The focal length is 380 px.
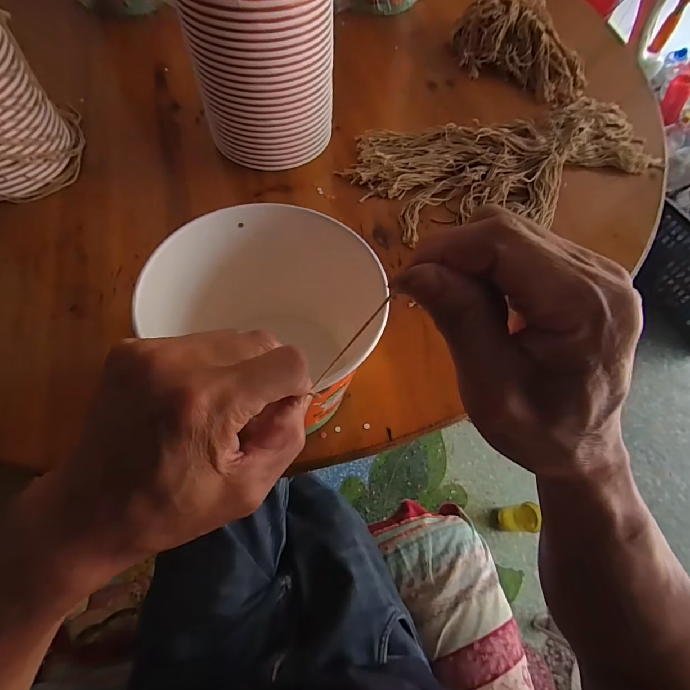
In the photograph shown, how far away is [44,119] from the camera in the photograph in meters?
0.456

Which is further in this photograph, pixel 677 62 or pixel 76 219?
pixel 677 62

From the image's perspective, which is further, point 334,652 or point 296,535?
point 296,535

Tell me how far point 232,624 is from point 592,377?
0.396m

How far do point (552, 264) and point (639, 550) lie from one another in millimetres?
170

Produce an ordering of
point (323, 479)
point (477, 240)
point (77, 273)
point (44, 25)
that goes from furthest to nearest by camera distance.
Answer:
point (323, 479) > point (44, 25) > point (77, 273) > point (477, 240)

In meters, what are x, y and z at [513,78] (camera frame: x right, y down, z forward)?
(0.263, -0.416, 0.596)

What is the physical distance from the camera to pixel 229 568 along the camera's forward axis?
1.242 ft

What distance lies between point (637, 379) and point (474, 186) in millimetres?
1144

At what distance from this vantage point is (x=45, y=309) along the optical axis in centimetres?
39.7

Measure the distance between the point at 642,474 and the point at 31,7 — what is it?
176.1 centimetres

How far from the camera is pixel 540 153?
1.648 feet

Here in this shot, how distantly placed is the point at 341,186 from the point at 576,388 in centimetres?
42.6

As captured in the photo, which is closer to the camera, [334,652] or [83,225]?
[334,652]

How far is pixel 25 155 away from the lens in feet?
1.437

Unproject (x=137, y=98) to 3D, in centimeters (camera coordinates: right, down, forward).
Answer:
(-30.2, -35.8, 55.5)

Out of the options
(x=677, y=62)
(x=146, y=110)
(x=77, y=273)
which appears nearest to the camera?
(x=77, y=273)

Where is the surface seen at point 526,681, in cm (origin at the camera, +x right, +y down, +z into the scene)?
(23.2, 43.1, 48.8)

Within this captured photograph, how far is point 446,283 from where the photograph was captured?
0.465 feet

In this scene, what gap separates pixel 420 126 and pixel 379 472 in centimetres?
85.6

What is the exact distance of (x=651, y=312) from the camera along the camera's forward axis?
1.324 metres

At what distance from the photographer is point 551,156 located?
496 millimetres

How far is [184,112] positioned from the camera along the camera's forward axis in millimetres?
544
